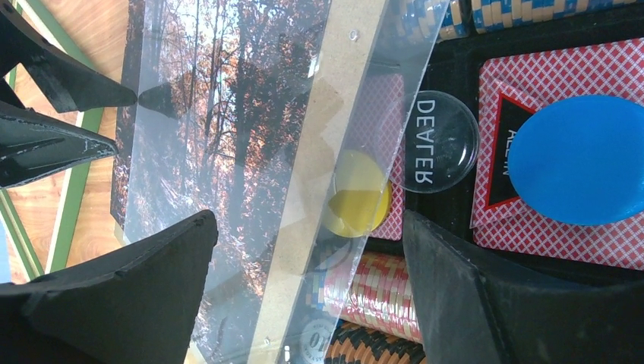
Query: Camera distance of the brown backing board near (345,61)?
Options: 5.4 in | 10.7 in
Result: 5.4 in
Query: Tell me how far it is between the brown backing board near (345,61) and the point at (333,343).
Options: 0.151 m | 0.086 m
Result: 0.151 m
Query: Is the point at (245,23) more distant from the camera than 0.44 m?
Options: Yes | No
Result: No
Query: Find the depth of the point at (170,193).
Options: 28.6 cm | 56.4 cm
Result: 28.6 cm
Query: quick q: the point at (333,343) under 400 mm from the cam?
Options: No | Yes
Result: Yes
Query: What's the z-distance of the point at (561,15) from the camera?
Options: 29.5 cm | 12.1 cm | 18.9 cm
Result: 12.1 cm
